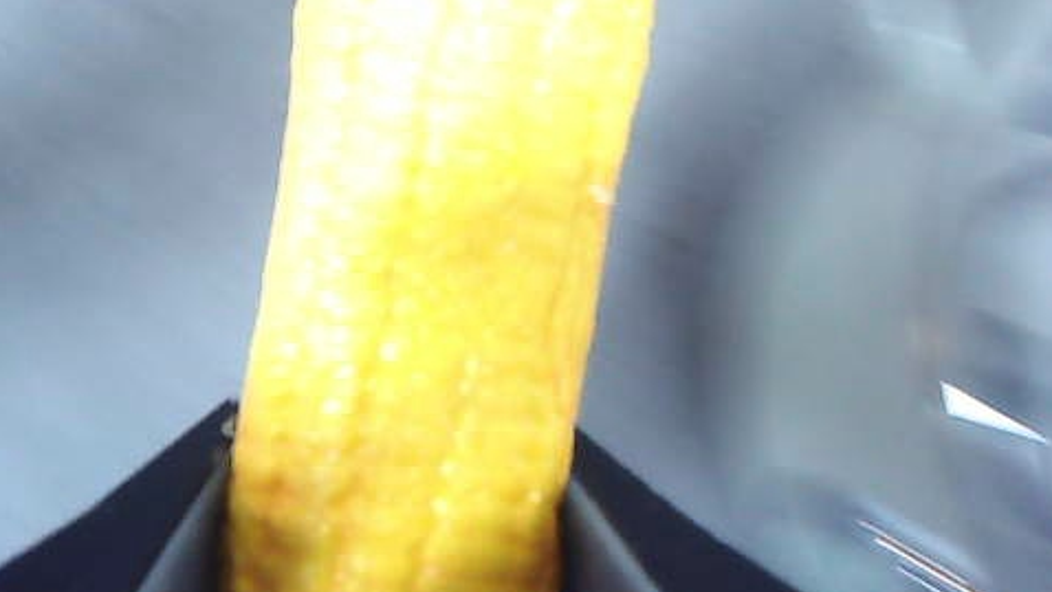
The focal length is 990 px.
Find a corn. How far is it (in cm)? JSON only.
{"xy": [443, 260], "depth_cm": 9.4}
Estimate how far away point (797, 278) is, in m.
0.33
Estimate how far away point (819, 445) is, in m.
0.32
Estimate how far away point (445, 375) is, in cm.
9.4
